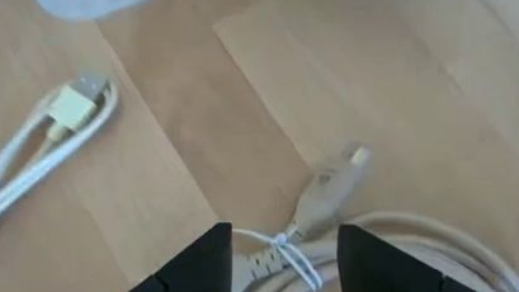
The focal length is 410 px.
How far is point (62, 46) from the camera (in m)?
0.195
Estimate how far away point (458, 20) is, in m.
0.223
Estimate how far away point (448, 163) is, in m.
0.200
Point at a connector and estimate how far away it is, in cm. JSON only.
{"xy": [330, 189], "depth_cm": 18.8}
